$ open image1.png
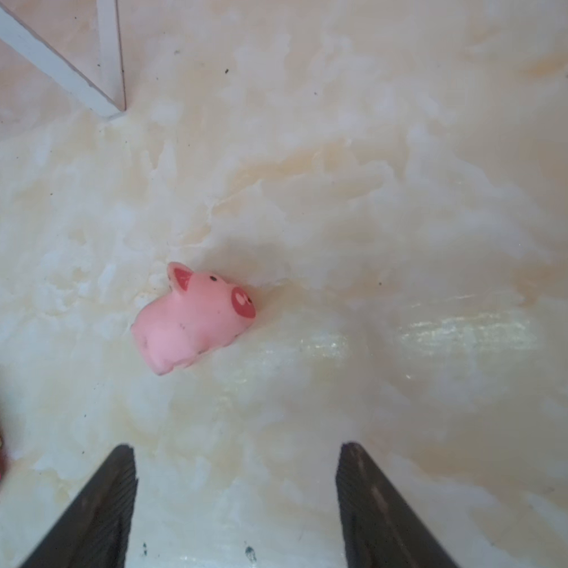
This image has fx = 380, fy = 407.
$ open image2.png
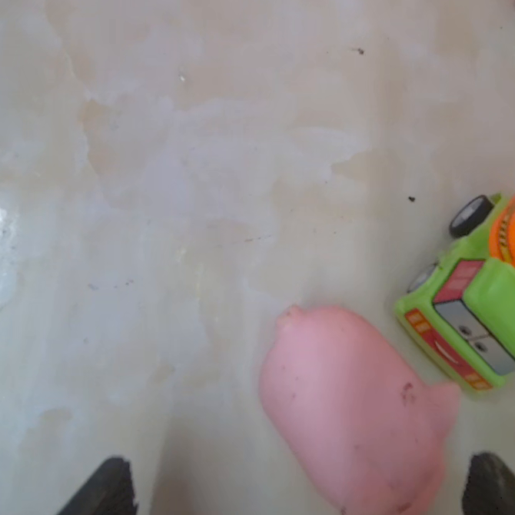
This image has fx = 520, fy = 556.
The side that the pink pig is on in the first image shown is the left.
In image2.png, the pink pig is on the right.
